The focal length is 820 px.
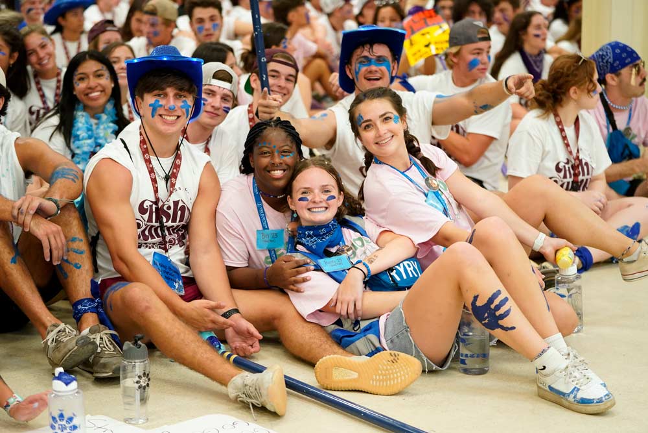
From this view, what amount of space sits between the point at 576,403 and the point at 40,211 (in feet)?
6.73

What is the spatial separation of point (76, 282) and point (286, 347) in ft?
2.84

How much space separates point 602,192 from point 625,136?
0.69 m

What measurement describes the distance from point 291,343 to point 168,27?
13.2 feet

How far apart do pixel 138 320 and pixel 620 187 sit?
333 centimetres

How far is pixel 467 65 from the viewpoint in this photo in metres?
5.23

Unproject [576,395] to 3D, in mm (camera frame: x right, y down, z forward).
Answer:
(821, 580, 2678)

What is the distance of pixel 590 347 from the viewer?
11.0 ft

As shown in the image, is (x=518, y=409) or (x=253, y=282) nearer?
(x=518, y=409)

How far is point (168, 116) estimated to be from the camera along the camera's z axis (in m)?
3.30

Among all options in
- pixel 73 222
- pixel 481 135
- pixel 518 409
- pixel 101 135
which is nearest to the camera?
pixel 518 409

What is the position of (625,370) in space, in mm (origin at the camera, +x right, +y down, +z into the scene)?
(1128, 574, 3076)

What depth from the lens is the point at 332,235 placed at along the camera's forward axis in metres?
3.29

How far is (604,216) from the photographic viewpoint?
466 cm

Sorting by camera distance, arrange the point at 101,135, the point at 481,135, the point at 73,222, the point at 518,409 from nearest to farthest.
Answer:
the point at 518,409 < the point at 73,222 < the point at 101,135 < the point at 481,135

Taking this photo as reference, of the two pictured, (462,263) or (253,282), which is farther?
(253,282)

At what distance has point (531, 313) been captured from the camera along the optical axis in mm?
2859

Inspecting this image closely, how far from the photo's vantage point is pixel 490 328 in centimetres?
279

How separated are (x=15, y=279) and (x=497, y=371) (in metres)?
1.87

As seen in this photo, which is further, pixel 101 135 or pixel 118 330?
pixel 101 135

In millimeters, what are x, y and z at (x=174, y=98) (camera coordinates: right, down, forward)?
(-602, -475, 3316)

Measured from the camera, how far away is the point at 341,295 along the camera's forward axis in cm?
310

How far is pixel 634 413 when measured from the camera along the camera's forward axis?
2.68 meters
